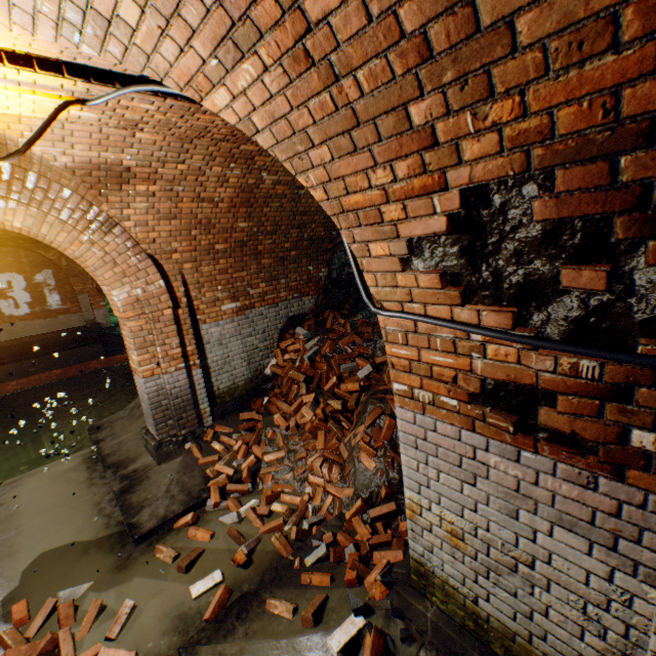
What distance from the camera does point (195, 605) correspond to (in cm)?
335

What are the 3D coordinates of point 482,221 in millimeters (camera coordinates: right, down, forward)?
(652, -448, 1386)

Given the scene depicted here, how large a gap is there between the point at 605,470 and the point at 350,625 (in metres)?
2.38

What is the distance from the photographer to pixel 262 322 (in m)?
6.71

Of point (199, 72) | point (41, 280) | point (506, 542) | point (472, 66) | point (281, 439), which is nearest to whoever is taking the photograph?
point (472, 66)

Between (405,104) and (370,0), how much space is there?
0.33m

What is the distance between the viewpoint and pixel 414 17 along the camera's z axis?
1053mm

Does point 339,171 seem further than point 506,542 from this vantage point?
No

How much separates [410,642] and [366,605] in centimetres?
45

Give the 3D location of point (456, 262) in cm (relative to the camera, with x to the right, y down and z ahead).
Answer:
(61, -31, 156)

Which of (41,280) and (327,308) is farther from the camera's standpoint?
(41,280)

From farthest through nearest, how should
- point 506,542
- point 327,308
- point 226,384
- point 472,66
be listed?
1. point 327,308
2. point 226,384
3. point 506,542
4. point 472,66

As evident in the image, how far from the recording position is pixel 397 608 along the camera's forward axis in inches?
103

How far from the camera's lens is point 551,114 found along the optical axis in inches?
40.9

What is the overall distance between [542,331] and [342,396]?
4350 mm

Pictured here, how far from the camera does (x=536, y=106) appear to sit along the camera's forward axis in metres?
1.05

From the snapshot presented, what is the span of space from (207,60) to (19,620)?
207 inches

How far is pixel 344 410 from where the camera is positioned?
5.31m

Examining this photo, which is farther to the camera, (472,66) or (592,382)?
(592,382)

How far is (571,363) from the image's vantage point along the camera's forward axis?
1353 mm

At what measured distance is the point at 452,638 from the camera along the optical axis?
2.26m

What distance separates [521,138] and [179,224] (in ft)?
16.3

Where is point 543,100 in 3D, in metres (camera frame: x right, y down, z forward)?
(0.68, -0.71, 1.03)
